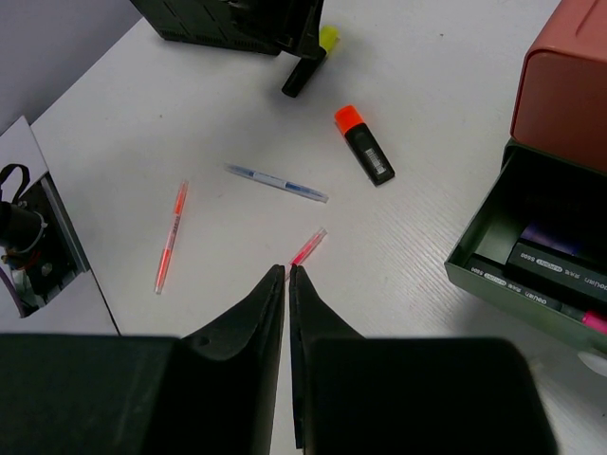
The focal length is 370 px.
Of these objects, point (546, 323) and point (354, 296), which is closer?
point (546, 323)

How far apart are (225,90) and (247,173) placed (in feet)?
0.521

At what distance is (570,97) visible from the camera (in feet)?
0.531

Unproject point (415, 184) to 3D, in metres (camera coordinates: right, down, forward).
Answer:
(0.116, -0.051, 0.385)

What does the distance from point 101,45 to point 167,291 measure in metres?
0.556

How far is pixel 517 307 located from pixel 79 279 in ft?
1.726

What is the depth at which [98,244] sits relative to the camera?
0.523 meters

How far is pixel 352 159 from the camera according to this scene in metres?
0.422

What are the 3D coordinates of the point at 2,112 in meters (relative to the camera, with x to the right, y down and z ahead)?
(-0.568, -0.228, 0.692)

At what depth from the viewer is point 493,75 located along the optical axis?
1.298ft

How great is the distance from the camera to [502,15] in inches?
16.40

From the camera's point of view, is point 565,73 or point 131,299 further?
point 131,299

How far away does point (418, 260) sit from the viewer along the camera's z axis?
1.173ft

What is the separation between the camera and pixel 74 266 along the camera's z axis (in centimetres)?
51.9

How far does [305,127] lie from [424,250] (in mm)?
214

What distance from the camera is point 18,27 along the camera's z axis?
0.626 m

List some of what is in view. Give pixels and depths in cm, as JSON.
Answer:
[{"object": "orange highlighter", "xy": [365, 144], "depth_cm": 40.5}, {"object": "open green drawer", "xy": [482, 220], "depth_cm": 23.9}, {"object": "loose pens", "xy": [277, 182], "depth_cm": 44.2}]

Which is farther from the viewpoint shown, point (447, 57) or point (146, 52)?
point (146, 52)
